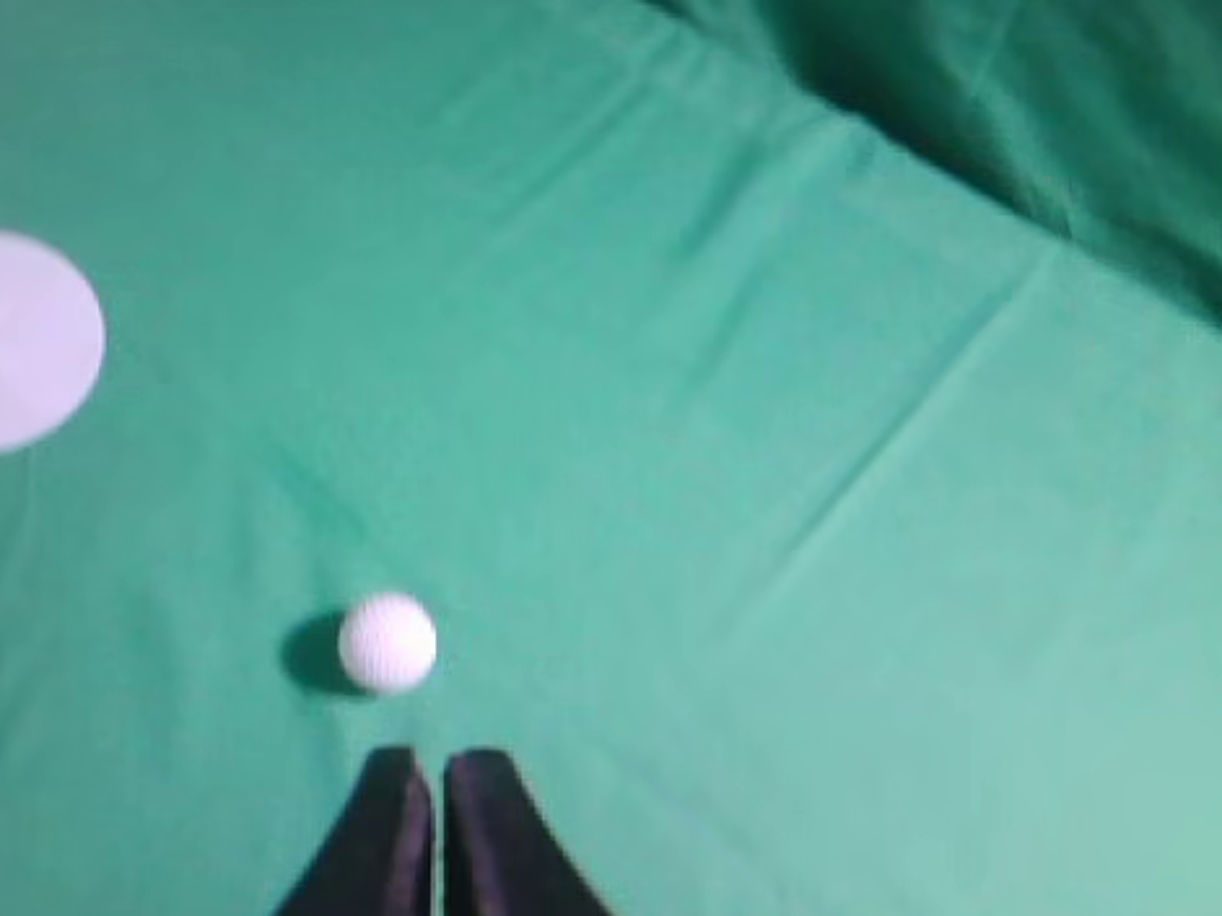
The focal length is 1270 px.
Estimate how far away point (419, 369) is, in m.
0.63
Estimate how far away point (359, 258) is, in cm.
66.8
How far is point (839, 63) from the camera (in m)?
0.72
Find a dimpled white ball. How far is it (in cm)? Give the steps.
Pixel: (387, 637)
Edge pixels: (377, 594), (397, 691)
Apparent size = √((397 − 377)² + (691 − 594)²) = 99 px
True size ≈ 4.0 cm
Distance from the camera = focal length × true size / apparent size = 1270 × 4.0 / 99 = 51.3 cm
